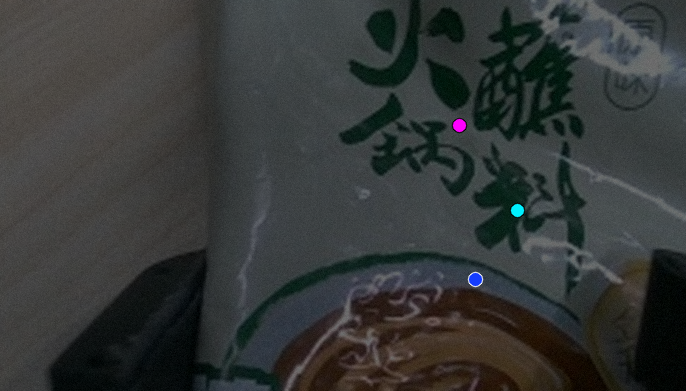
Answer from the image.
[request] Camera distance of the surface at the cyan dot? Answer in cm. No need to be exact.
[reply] 9 cm, roughly.
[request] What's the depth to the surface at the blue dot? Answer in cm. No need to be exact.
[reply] Its depth is about 8 cm.
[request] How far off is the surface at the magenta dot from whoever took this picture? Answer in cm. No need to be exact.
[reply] The depth is 9 cm.
